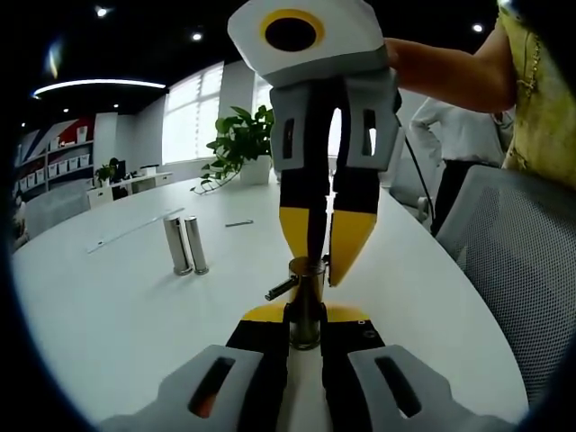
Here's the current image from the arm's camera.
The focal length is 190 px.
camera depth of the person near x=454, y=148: 54.5 cm
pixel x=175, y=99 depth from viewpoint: 266.5 cm
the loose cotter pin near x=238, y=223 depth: 33.5 cm
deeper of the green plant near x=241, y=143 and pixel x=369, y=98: The green plant near x=241, y=143
